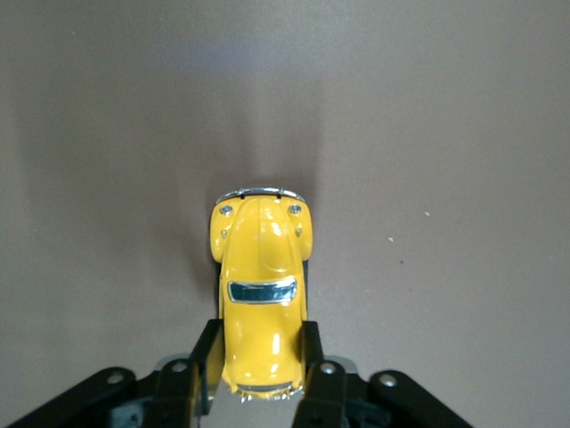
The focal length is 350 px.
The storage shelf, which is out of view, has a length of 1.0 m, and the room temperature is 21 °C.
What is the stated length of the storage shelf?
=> 1.0 m
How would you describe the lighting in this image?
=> Rather dim, with soft shadows.
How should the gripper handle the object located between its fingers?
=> It should hold the object by its sides with gentle, even pressure to avoid scratching the finish.
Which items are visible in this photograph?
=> A yellow toy car and two black gripper fingers.
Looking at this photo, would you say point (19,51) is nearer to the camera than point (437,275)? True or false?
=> True
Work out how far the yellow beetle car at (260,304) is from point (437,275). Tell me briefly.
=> Straight line: 0.100 metres.
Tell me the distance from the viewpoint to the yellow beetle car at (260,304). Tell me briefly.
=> Looks like 0.147 metres.
